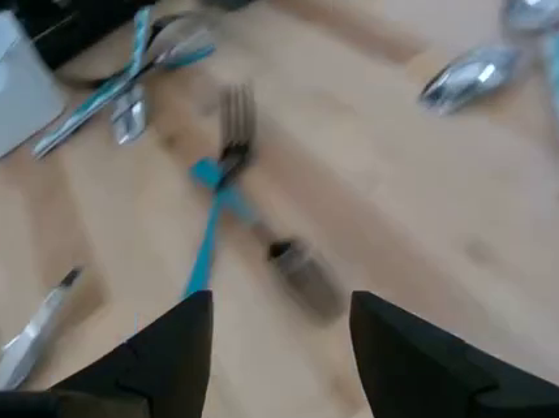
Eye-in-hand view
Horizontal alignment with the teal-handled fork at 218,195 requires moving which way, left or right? left
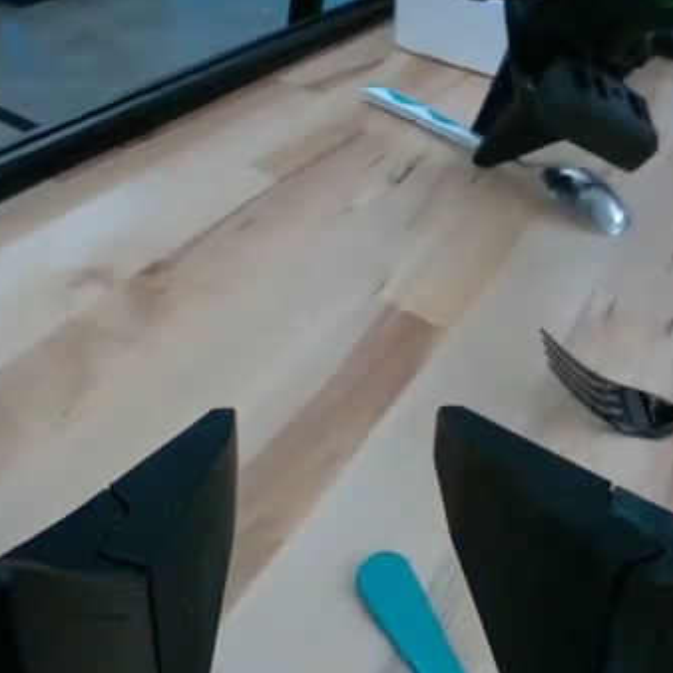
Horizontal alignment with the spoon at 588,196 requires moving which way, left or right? right
